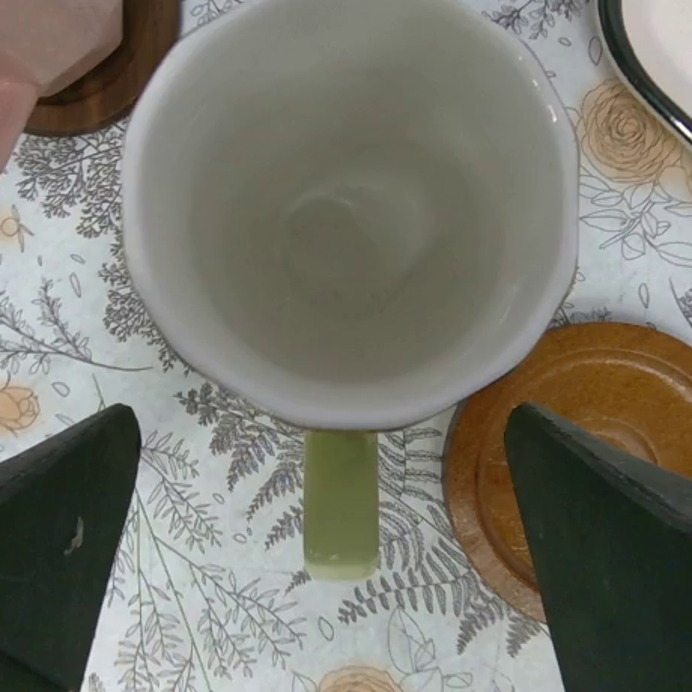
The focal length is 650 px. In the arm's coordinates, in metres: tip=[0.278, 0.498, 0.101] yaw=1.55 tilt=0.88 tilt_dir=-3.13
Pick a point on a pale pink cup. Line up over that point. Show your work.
Pale pink cup: at (11, 30)
Where the gripper would land: (321, 418)
Offset right in the picture: about -0.081 m
Offset up in the picture: about 0.098 m
Picture right, in the arm's axes = (cos(yaw), sin(yaw)) = (cos(1.55), sin(1.55)) = (0.021, 1.000)
Picture up, in the arm's axes = (-sin(yaw), cos(yaw)) = (-1.000, 0.021)
Move = offset right * picture right + offset up * picture up = -0.081 * (0.021, 1.000) + 0.098 * (-1.000, 0.021) = (-0.100, -0.079) m
Target = tip + move = (0.278, 0.498) + (-0.100, -0.079) = (0.178, 0.419) m
Distance to move = sqrt((-0.100)^2 + (-0.079)^2) = 0.127 m
Lined up to begin with (within 0.02 m)? 0.127 >= 0.02, so no
